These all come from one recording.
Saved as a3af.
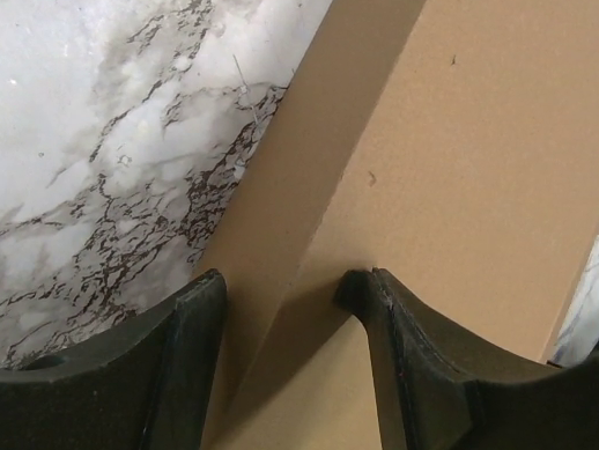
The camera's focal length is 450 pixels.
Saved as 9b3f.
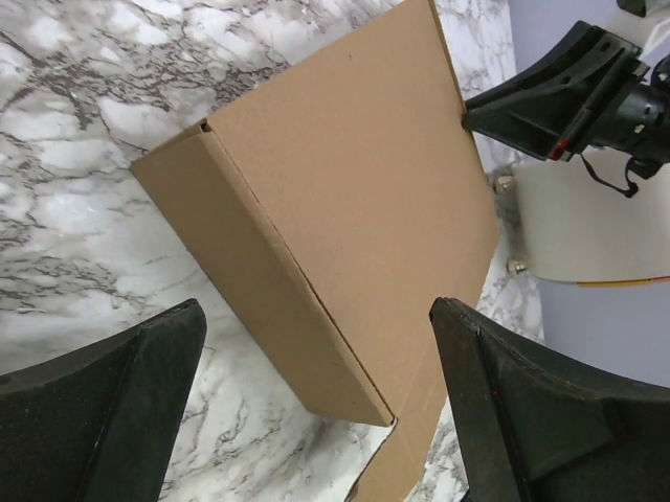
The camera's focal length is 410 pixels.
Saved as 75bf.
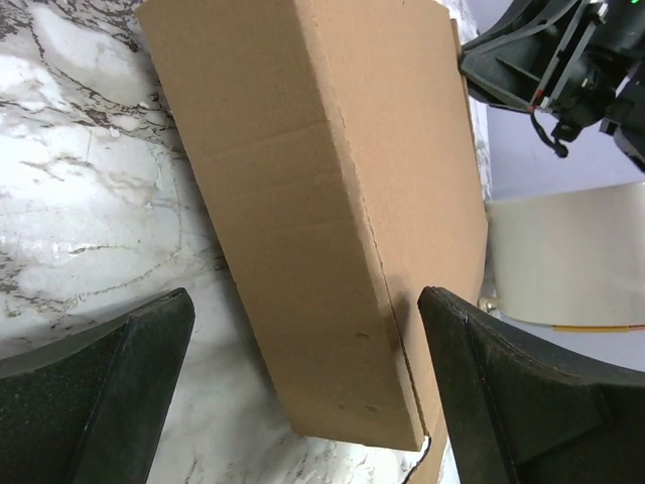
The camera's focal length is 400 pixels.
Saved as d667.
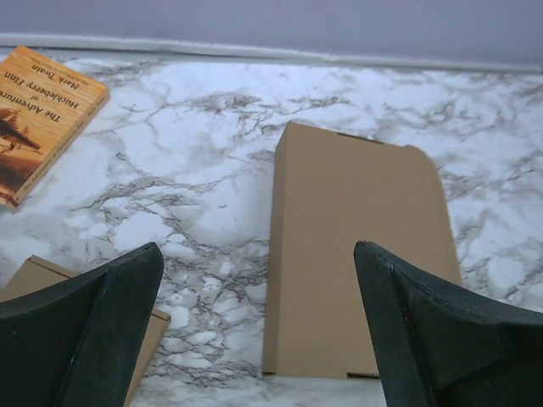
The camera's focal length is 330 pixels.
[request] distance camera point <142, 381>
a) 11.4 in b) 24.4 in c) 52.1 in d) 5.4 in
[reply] a)
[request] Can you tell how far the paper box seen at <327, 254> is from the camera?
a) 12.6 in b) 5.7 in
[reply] a)
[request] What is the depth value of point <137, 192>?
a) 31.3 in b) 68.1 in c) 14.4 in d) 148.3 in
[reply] c)
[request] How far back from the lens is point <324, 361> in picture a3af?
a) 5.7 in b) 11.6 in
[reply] a)
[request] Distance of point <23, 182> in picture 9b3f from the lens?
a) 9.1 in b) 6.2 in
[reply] b)
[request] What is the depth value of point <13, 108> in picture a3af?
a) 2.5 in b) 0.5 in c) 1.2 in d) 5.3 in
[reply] d)
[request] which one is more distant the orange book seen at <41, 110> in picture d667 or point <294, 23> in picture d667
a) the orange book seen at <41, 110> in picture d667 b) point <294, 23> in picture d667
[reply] b)
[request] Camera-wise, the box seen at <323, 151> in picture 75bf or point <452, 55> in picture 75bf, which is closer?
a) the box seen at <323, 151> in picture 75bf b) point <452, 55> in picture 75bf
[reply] a)
